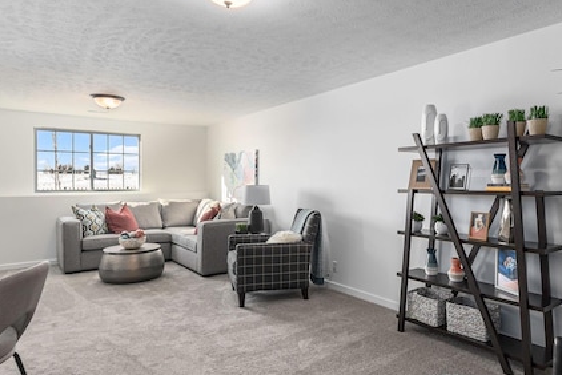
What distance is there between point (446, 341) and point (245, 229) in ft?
9.70

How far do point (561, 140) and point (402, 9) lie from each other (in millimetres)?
1352

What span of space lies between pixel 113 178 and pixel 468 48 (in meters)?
6.10

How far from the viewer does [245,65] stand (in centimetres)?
374

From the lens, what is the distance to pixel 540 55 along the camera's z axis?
2529 millimetres

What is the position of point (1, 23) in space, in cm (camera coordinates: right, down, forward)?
(-190, -114, 294)

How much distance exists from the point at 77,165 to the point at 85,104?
5.03ft

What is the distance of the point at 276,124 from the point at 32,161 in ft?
12.4

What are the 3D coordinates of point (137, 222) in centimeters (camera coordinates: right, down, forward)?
(-224, 56, 652)

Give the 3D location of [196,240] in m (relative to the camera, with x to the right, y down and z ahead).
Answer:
(-1.12, 0.72, 5.47)

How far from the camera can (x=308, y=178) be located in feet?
16.3

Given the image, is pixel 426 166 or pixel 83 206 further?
pixel 83 206

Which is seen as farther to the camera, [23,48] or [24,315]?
[23,48]

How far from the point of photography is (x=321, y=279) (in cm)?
452

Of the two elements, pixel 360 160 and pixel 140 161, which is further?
pixel 140 161

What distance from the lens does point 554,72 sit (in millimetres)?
2449

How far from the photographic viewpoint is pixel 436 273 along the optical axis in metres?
3.08

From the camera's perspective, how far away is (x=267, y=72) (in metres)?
3.93

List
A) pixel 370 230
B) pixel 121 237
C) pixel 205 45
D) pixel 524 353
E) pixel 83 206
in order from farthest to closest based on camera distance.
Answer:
pixel 83 206 > pixel 121 237 > pixel 370 230 > pixel 205 45 > pixel 524 353

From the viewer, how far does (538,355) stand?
234cm

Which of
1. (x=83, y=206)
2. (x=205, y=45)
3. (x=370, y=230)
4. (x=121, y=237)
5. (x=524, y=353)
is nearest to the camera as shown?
(x=524, y=353)

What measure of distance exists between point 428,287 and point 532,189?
1.24 m

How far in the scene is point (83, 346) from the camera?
3.16 m
